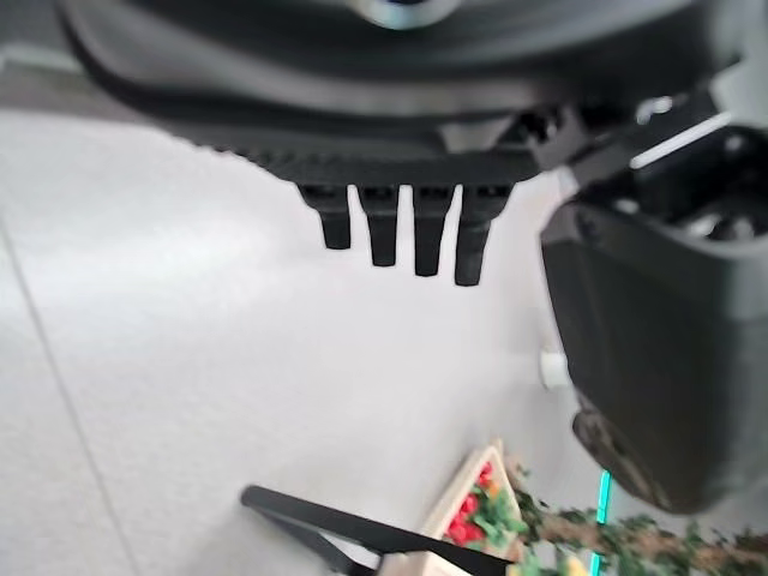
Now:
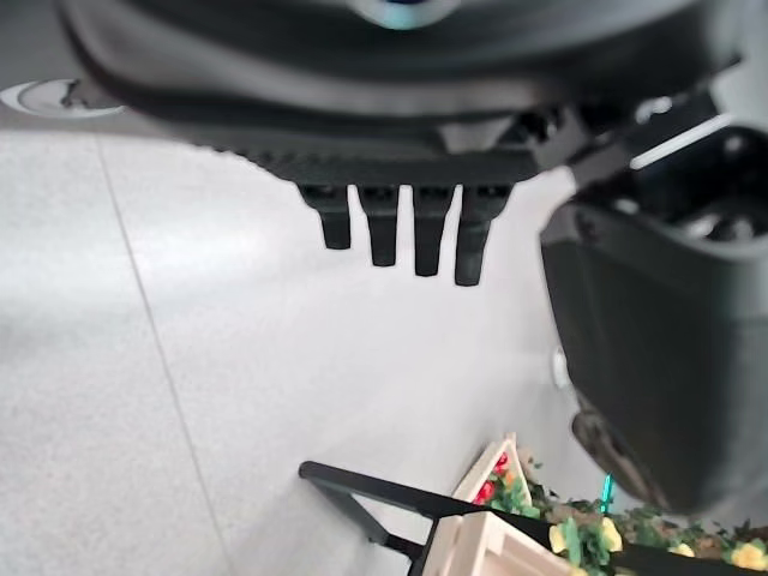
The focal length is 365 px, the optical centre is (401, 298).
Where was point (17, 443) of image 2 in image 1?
out of view
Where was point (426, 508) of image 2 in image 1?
[372, 542]
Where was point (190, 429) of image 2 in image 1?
[94, 454]
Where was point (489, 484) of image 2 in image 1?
[471, 497]
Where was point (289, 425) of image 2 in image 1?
[229, 444]
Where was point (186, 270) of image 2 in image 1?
[89, 269]
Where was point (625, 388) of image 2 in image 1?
on the gripper
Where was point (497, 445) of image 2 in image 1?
[480, 454]
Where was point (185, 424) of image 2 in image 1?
[88, 449]
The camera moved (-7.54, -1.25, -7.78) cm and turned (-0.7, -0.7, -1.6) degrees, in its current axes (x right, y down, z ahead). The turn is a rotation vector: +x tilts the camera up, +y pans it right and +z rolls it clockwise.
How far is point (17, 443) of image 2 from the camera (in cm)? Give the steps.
Same point in image 1: out of view, so can't triangulate
Depth ≈ 40.7 cm
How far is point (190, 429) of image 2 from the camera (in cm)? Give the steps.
Same point in image 1: (94, 454)
Lens distortion: small
Without the rotation = (94, 454) rotated by (0.7, 0.7, 1.6) degrees = (99, 439)
Shift in x = 99 - 190 = -91 px
Pixels from centre = 99 - 401 = -302 px
Depth = (focal length · move right - pixels from centre · move ahead) / shift = (365 · (-7.54) - (-302) · (-7.78)) / (-91) = (-2752.1 - 2349.56) / (-91) = -5101.66 / (-91) = 56.1 cm
